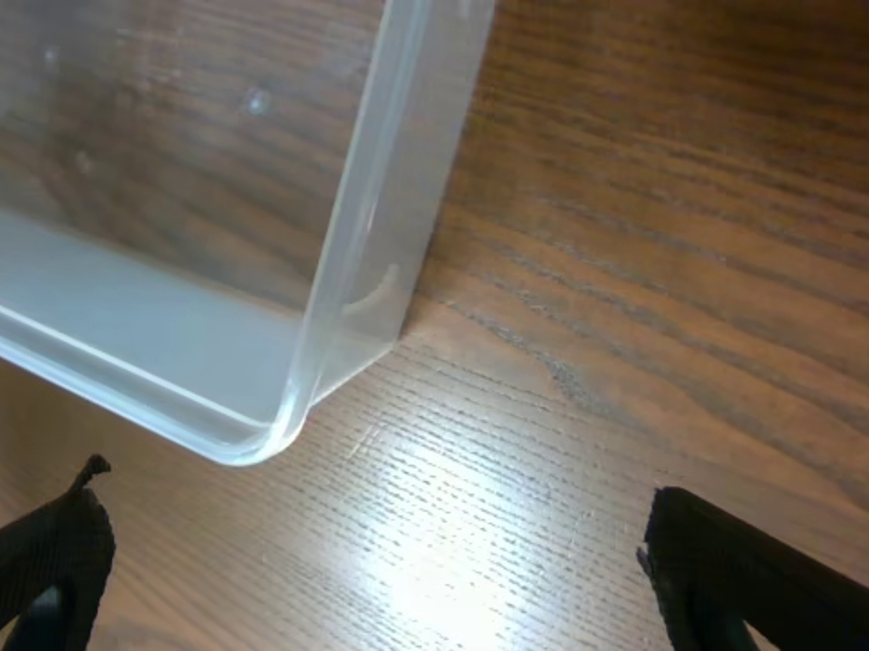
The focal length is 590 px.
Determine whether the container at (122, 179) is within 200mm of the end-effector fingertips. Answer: No.
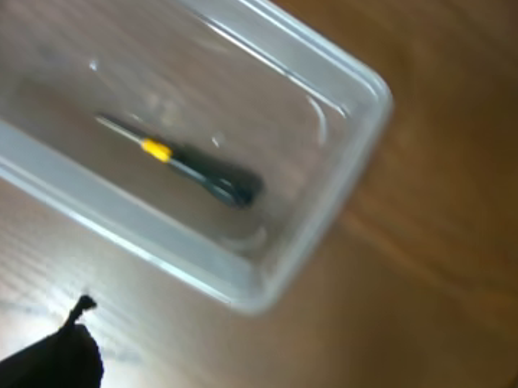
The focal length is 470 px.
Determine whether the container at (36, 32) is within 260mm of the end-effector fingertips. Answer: No.
